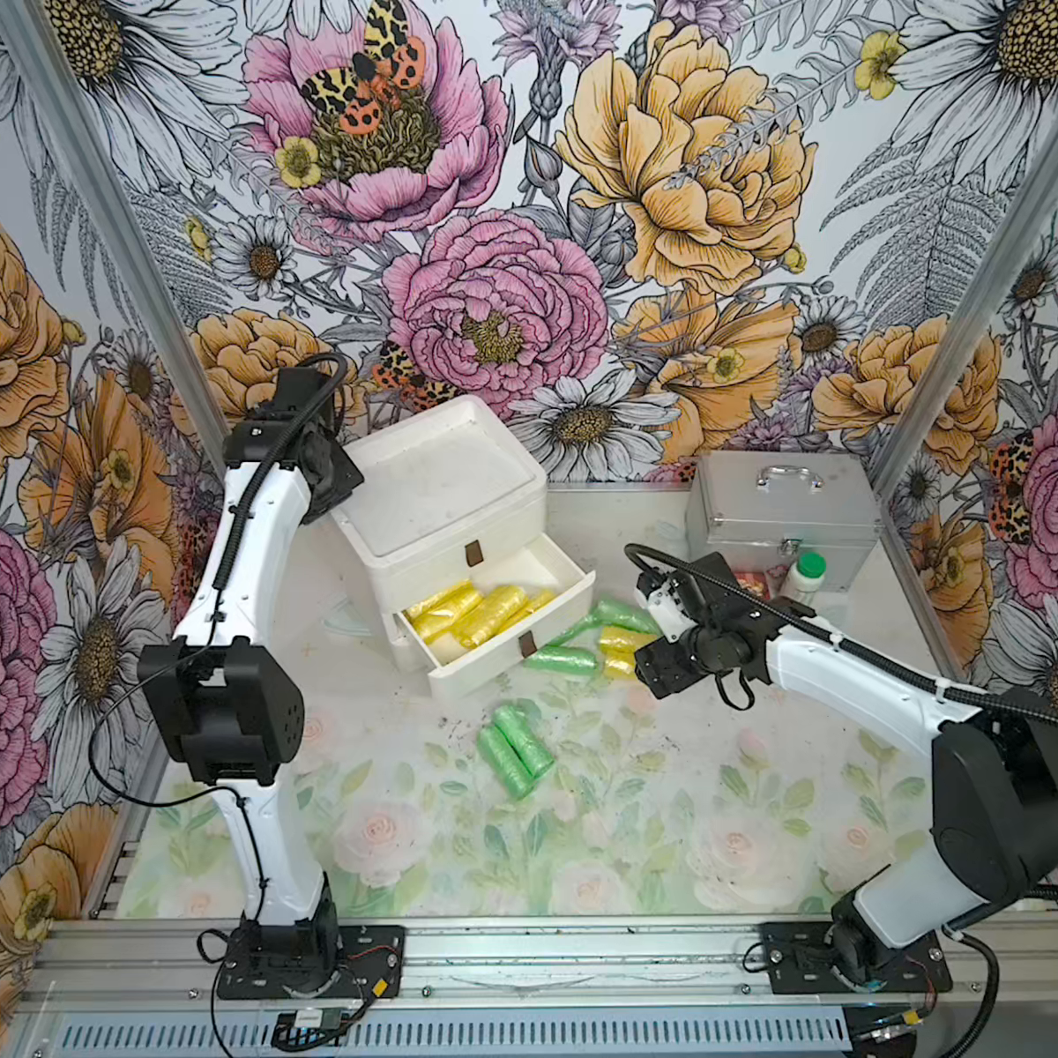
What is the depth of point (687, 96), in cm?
80.6
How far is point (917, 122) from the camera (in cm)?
82.2
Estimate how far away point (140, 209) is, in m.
0.894
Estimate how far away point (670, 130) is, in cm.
83.1
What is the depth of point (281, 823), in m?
0.586
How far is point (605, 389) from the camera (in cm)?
111.9
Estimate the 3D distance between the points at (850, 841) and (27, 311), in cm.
115.7
